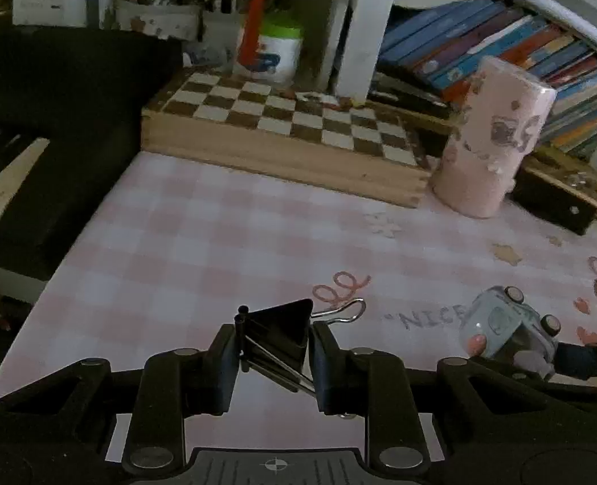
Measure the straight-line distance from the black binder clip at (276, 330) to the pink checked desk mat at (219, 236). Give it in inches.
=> Looks like 8.0 inches.
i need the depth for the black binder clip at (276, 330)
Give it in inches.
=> I'd say 5.5 inches.
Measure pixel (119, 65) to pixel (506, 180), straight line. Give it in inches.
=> Around 17.6 inches.
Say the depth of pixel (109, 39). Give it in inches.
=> The depth is 18.4 inches.
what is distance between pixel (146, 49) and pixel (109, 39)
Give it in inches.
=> I get 2.5 inches.
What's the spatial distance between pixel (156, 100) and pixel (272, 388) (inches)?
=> Looks like 12.1 inches.
